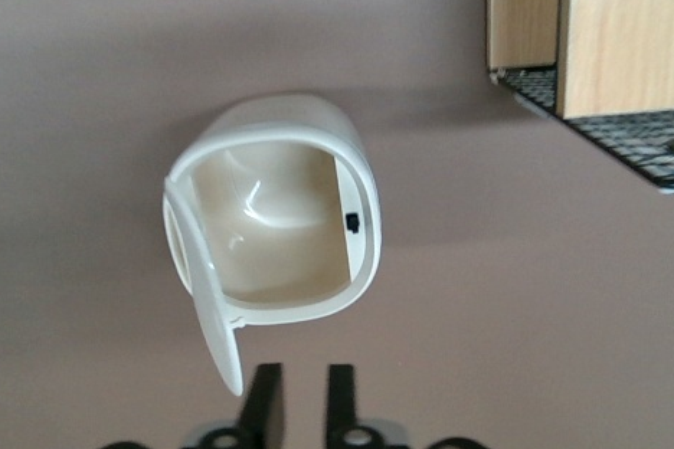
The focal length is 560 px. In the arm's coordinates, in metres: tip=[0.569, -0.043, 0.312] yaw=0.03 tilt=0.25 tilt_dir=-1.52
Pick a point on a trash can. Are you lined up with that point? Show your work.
Trash can: pixel (287, 133)
Spot straight below the gripper: (331, 109)
Error right in the picture ≈ -0.022 m
Error up in the picture ≈ 0.019 m, after correcting for the viewing angle (in raw pixels, the point is below the landing spot)
Picture right, in the arm's axes = (cos(yaw), sin(yaw)) = (cos(0.03), sin(0.03)) = (1.000, 0.030)
Picture up, in the arm's axes = (-sin(yaw), cos(yaw)) = (-0.030, 1.000)
Move = error right × picture right + error up × picture up = -0.022 × (1.000, 0.030) + 0.019 × (-0.030, 1.000) = (-0.023, 0.018) m
Target = tip + move = (0.569, -0.043) + (-0.023, 0.018) = (0.546, -0.025) m
Distance to move = √((-0.023)² + 0.018²) = 0.029 m
Lined up (within 0.02 m)? 0.029 ≥ 0.02, so no
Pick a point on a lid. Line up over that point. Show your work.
Lid: pixel (206, 310)
Spot straight below the gripper: (331, 109)
Error right in the picture ≈ -0.073 m
Error up in the picture ≈ -0.079 m
Picture right, in the arm's axes = (cos(yaw), sin(yaw)) = (cos(0.03), sin(0.03)) = (1.000, 0.030)
Picture up, in the arm's axes = (-sin(yaw), cos(yaw)) = (-0.030, 1.000)
Move = error right × picture right + error up × picture up = -0.073 × (1.000, 0.030) + (-0.079) × (-0.030, 1.000) = (-0.071, -0.081) m
Target = tip + move = (0.569, -0.043) + (-0.071, -0.081) = (0.498, -0.124) m
Distance to move = √((-0.071)² + (-0.081)²) = 0.108 m
Lined up to begin with (within 0.02 m)? 0.108 ≥ 0.02, so no
